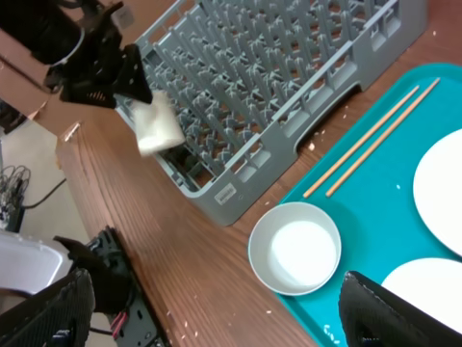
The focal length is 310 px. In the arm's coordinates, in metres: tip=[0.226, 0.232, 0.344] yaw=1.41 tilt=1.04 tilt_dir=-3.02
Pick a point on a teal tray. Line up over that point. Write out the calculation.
Teal tray: pixel (387, 237)
Going straight down, the gripper lands at: (343, 342)
Error right in the image ≈ 0.075 m
Error up in the image ≈ 0.117 m
Image right, in the arm's axes = (cos(yaw), sin(yaw)) = (cos(1.41), sin(1.41)) = (0.160, 0.987)
Image up, in the arm's axes = (-sin(yaw), cos(yaw)) = (-0.987, 0.160)
Move = error right × image right + error up × image up = 0.075 × (0.160, 0.987) + 0.117 × (-0.987, 0.160) = (-0.103, 0.093) m
Goal = tip + move = (0.226, 0.232) + (-0.103, 0.093) = (0.123, 0.325) m
Distance to move = √((-0.103)² + 0.093²) = 0.139 m
Lined up already (within 0.02 m)? 0.139 ≥ 0.02, so no
